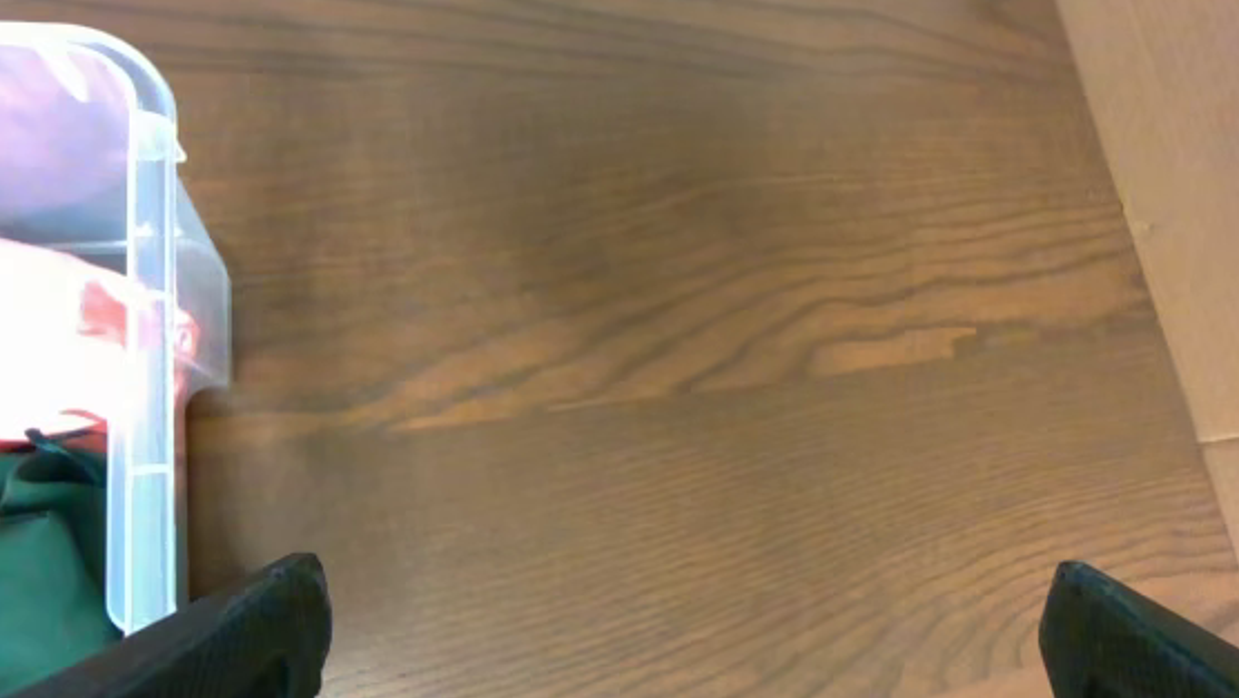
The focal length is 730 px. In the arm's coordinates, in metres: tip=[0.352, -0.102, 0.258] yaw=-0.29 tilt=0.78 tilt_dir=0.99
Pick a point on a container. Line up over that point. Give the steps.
Container: at (83, 197)
Going straight down, the gripper lands at: (529, 594)
Error right in the picture ≈ -0.194 m
Error up in the picture ≈ 0.152 m
Picture right, in the arm's axes = (cos(yaw), sin(yaw)) = (cos(-0.29), sin(-0.29)) = (0.958, -0.286)
Picture up, in the arm's axes = (-sin(yaw), cos(yaw)) = (0.286, 0.958)
Move = error right × picture right + error up × picture up = -0.194 × (0.958, -0.286) + 0.152 × (0.286, 0.958) = (-0.142, 0.201) m
New position = tip + move = (0.352, -0.102) + (-0.142, 0.201) = (0.210, 0.099) m
Distance to move = √((-0.142)² + 0.201²) = 0.246 m
Lined up to begin with (within 0.02 m)? 0.246 ≥ 0.02, so no
